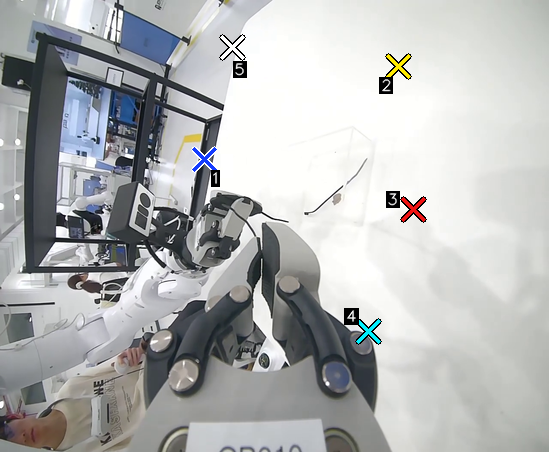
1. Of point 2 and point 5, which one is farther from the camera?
Checking point 5 against point 2, the farther from the camera turns out to be point 5.
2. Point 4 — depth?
Relative to the camera, point 4 sits at a depth of 20.9 centimeters.
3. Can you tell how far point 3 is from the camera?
The depth of point 3 is 18.5 centimeters.
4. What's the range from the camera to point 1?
By my estimate, point 1 is 123.7 centimeters from the camera.
